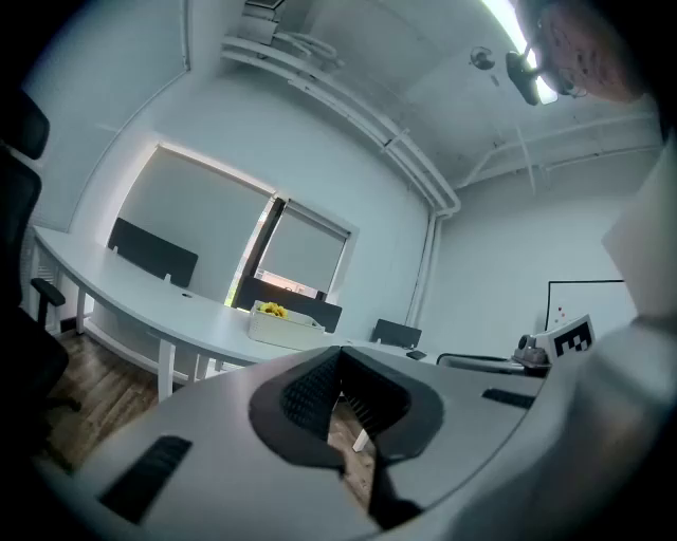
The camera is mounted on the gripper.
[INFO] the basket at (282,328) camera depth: 69.9 centimeters
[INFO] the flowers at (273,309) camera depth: 76.5 centimeters
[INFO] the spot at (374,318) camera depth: 160.6 centimeters
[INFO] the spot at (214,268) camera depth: 103.4 centimeters
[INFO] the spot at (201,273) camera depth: 98.7 centimeters
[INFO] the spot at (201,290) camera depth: 98.4 centimeters
